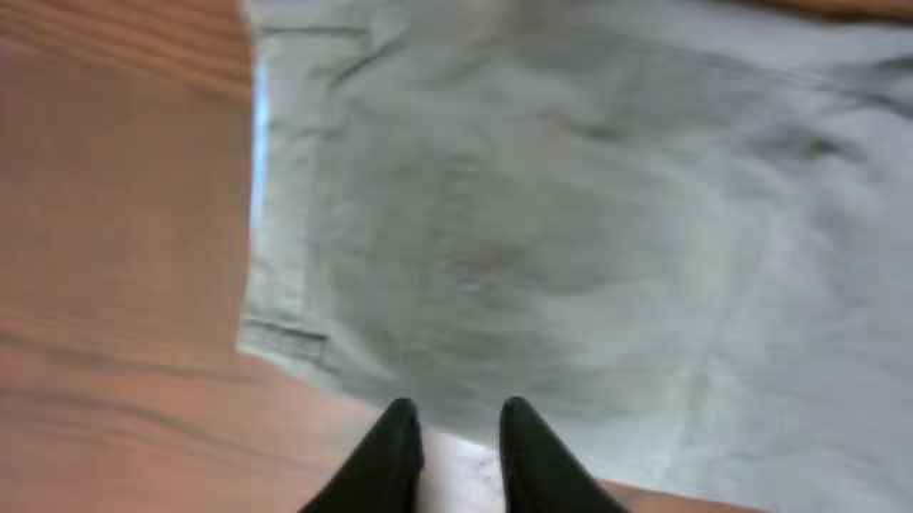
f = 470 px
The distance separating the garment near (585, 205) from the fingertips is 19.7 centimeters.
